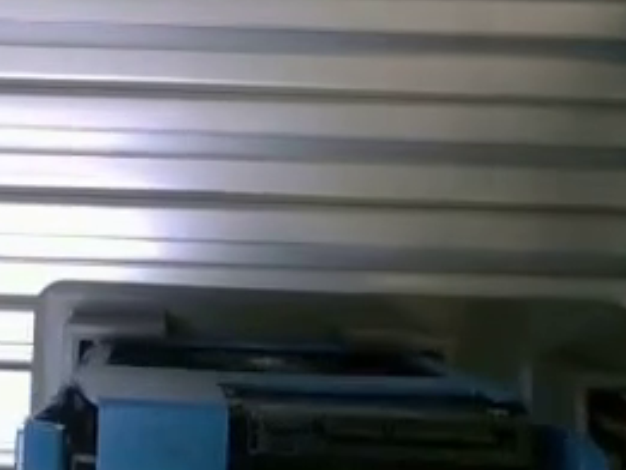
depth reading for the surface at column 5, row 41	0.336 m
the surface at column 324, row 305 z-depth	0.352 m
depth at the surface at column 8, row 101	0.336 m
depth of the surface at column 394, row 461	0.199 m
